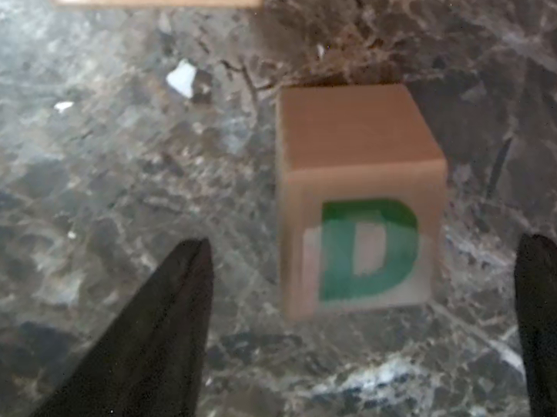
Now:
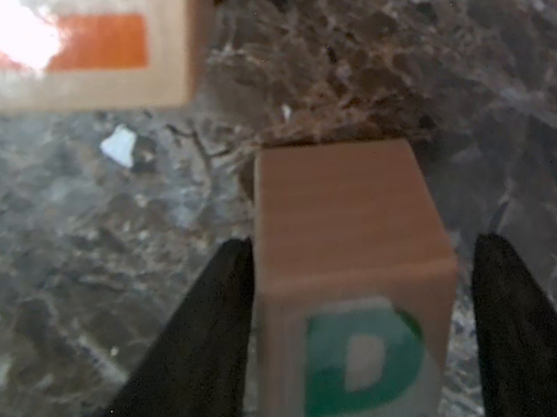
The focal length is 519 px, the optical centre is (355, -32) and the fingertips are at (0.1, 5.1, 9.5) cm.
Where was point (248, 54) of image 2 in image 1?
out of view
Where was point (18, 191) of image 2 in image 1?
[97, 117]
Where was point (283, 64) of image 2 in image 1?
[318, 8]
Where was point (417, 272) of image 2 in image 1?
[412, 170]
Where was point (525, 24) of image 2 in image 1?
out of view
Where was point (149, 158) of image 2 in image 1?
[205, 90]
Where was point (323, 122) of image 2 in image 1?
[352, 61]
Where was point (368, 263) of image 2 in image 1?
[371, 160]
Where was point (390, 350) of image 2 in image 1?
[391, 239]
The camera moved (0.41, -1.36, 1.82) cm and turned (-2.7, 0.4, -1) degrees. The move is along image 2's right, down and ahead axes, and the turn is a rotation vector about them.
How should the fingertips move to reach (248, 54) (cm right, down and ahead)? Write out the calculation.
Same point in image 1: out of view, so can't triangulate
Depth ≈ 9.1 cm
Right of the camera = (x - centre x) * depth / focal length = (248 - 355) * 9.1 / 519 = -1.9 cm
Down from the camera = (y - centre y) * depth / focal length = (54 - (-32)) * 9.1 / 519 = 1.5 cm
Offset = (right, down, depth) - fingertips = (-1.9, 1.5, 9.1) - (0.1, 5.1, 9.5) = (-2.0, -3.6, -0.4) cm
Between the fingers? no
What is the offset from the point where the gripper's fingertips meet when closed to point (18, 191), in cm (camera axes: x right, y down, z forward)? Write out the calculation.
Same point in image 1: (97, 117)
Lens distortion: small
Corrected for the turn = (97, 117) rotated by (2.7, -0.4, 1) degrees = (93, 87)
Shift in y = 87 - 191 = -104 px
Pixels from centre = 87 - (-32) = 119 px
Depth = (focal length * move down - pixels from centre * move ahead) / shift = (519 * (-1.36) - 119 * 1.82) / (-104) = (-705.84 - 216.58) / (-104) = -922.42 / (-104) = 8.9 cm
Right of the camera ≈ -5.8 cm
Down from the camera ≈ 3.6 cm
Offset = (right, down, depth) - fingertips = (-5.8, 3.6, 8.9) - (0.1, 5.1, 9.5) = (-5.9, -1.5, -0.6) cm
Between the fingers? no
